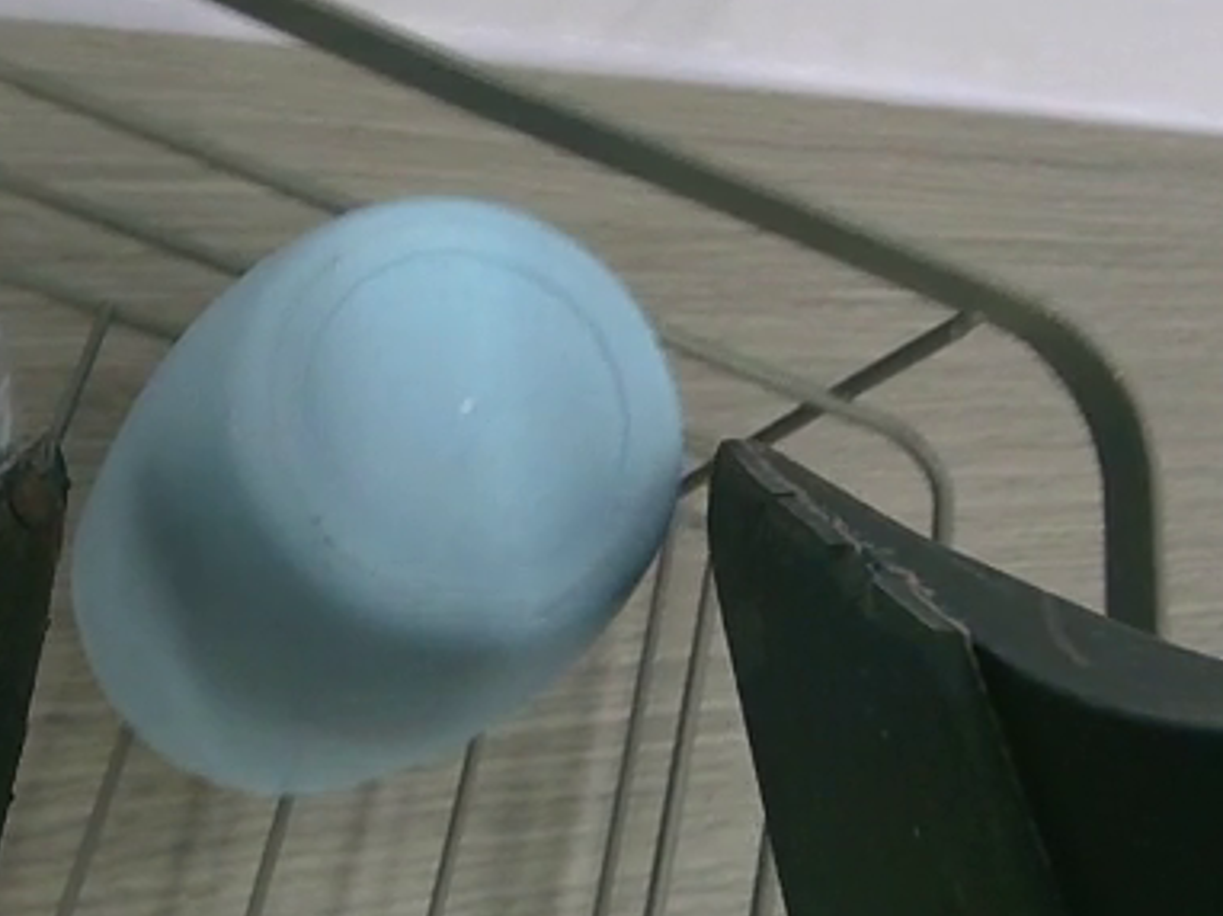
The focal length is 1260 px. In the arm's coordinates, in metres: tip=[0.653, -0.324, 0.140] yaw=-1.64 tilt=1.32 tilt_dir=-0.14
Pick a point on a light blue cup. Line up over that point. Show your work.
Light blue cup: pixel (379, 501)
Spot straight below the gripper: (400, 471)
Gap right in the picture ≈ -0.008 m
Gap up in the picture ≈ -0.011 m
Picture right, in the arm's axes = (cos(yaw), sin(yaw)) = (cos(-1.64), sin(-1.64)) = (-0.069, -0.998)
Picture up, in the arm's axes = (-sin(yaw), cos(yaw)) = (0.998, -0.069)
Move = gap right · picture right + gap up · picture up = -0.008 · (-0.069, -0.998) + (-0.011) · (0.998, -0.069) = (-0.010, 0.009) m
Goal = tip + move = (0.653, -0.324) + (-0.010, 0.009) = (0.643, -0.315) m
Length of the move = √((-0.010)² + 0.009²) = 0.013 m
Lined up already (within 0.02 m)? 0.013 < 0.02, so yes
